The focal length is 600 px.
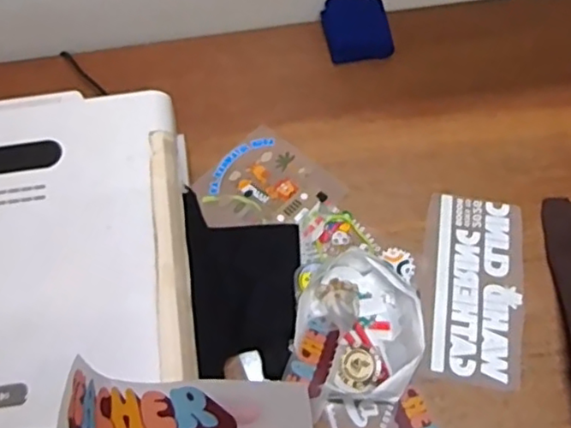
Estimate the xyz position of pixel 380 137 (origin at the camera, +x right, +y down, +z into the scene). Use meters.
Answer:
(0.154, -0.125, 0.988)

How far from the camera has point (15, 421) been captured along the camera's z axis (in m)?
0.633

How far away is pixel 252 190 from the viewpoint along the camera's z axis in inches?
37.26

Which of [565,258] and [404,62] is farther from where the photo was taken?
[404,62]

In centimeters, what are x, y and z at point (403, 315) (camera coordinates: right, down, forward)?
(16.1, 13.9, 83.1)

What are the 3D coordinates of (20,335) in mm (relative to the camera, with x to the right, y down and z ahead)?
(-299, 138, 661)

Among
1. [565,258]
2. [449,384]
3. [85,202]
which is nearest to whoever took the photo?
[85,202]

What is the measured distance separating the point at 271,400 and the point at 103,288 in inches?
16.17

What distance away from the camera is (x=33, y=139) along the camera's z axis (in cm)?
77.7

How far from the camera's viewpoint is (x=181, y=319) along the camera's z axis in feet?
2.276

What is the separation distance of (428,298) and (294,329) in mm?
204

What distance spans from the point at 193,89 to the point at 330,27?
263 mm

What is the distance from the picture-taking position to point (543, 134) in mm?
990

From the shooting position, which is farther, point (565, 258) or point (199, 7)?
point (199, 7)

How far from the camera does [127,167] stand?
2.463ft

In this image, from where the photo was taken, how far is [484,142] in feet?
3.228

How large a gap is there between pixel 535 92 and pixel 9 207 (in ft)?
2.761

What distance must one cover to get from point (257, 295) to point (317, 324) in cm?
9.2

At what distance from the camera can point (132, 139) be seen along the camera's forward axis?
0.772 m

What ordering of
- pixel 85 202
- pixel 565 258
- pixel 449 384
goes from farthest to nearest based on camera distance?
pixel 565 258 > pixel 449 384 > pixel 85 202

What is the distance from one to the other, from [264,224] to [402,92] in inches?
13.40

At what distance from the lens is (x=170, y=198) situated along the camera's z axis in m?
0.750

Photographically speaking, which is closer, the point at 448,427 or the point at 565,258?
the point at 448,427
